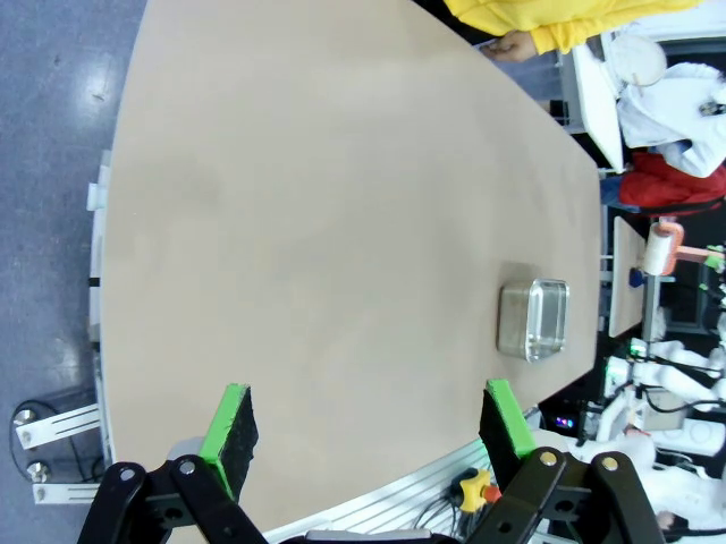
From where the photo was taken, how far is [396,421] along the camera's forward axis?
44.2 centimetres

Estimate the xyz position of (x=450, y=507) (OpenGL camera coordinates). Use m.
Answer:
(0.201, -0.515, -0.814)

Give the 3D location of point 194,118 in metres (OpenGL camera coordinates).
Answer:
(-0.124, 0.119, -0.274)

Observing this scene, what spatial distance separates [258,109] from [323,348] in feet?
0.71

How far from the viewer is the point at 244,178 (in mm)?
308

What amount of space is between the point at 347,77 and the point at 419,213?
17.0 centimetres

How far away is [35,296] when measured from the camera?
0.80 metres

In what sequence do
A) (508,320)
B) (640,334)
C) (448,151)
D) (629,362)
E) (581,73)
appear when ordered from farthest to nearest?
(640,334) → (629,362) → (581,73) → (508,320) → (448,151)

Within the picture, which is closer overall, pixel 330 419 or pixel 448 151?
pixel 330 419

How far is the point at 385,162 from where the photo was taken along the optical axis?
41.6cm

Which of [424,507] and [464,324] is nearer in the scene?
[464,324]

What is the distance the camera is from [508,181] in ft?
2.02

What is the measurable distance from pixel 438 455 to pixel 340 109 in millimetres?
435

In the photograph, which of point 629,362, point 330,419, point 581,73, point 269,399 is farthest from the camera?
point 629,362

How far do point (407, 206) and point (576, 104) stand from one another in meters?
1.00

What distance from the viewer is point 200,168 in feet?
0.92

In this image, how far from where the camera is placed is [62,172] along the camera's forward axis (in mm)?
835

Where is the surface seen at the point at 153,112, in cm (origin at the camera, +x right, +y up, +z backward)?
(-14.8, 11.8, -25.1)

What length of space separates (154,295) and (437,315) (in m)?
0.33

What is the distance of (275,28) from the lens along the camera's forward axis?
0.32 metres

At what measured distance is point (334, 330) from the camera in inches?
14.83

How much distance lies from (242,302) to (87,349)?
866 millimetres

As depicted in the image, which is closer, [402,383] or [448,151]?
[402,383]
